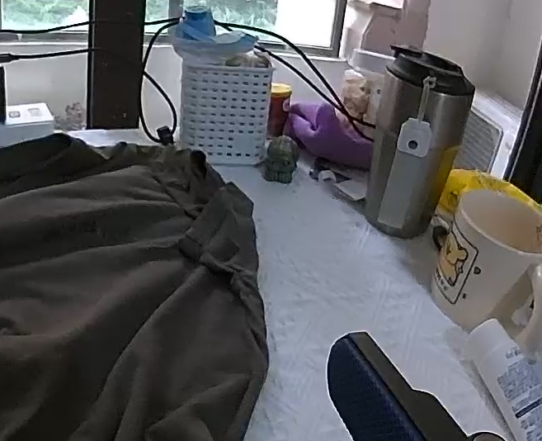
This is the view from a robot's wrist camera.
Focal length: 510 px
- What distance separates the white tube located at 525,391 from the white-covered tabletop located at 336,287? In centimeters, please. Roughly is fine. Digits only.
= 18
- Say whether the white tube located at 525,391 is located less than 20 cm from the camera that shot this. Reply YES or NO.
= NO
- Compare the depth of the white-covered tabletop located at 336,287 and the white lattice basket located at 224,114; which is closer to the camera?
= white-covered tabletop
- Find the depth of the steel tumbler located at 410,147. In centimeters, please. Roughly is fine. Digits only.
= 43
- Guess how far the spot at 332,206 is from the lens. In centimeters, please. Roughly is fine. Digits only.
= 52
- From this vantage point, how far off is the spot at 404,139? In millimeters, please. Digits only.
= 427
